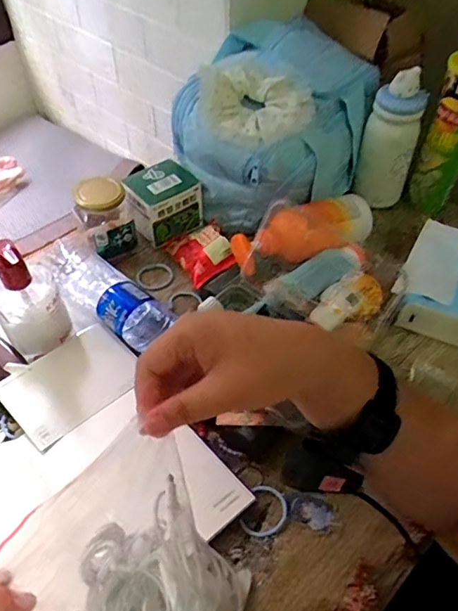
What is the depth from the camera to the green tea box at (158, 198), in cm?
69.2
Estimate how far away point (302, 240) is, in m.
0.600
